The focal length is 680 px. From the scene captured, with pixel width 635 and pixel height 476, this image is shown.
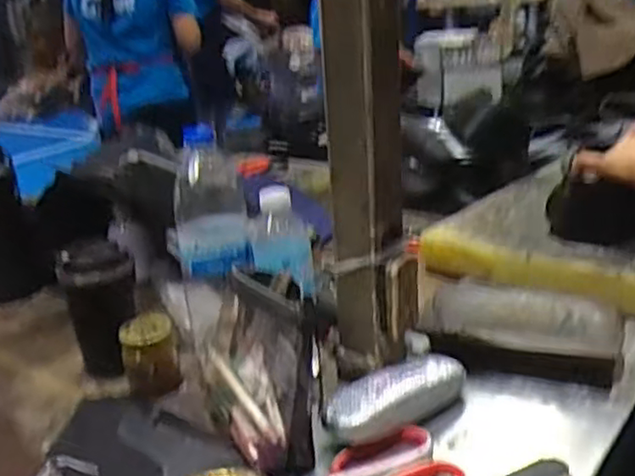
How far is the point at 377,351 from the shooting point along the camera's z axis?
667 mm

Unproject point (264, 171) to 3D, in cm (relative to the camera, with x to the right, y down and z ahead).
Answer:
(-10.7, -13.3, 135.0)

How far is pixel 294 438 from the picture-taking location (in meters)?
0.578

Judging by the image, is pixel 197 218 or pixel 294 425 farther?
pixel 197 218

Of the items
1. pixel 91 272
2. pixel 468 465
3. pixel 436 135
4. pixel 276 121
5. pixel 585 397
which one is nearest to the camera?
pixel 468 465

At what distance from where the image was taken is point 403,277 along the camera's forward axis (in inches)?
24.94

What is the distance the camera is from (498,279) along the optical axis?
87.5 centimetres

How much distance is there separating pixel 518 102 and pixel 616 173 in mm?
1005

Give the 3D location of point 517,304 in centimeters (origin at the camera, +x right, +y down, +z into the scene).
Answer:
(21.4, 7.1, 73.1)

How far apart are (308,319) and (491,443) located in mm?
198

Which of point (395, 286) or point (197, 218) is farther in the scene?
point (197, 218)

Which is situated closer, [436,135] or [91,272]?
[91,272]

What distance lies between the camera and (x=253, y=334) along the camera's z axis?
654mm

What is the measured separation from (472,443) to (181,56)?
1.911m

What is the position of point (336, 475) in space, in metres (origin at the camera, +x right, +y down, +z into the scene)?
(0.016, 0.200, 0.570)

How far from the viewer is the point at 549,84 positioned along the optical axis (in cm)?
155.1

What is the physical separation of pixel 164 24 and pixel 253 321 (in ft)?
5.661

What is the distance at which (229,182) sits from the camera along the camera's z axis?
0.727 m

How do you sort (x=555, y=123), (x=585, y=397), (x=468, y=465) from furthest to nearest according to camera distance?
(x=555, y=123), (x=585, y=397), (x=468, y=465)

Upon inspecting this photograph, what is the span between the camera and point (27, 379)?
2.563ft

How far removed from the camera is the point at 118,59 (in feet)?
7.267

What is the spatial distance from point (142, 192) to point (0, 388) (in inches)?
13.41

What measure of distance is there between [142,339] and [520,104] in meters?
1.332
